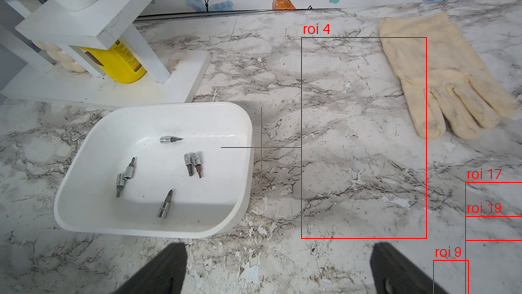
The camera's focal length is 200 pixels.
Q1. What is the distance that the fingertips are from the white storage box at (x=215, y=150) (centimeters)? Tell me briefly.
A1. Close to 24.4 centimeters.

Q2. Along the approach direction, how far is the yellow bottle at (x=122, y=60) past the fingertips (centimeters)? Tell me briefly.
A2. 30.8 centimeters forward.

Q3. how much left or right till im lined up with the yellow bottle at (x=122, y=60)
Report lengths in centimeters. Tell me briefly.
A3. Best guess: 26.7 centimeters to the left.

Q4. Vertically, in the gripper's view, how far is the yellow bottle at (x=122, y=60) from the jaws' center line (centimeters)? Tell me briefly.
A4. A correction of 5.0 centimeters up.

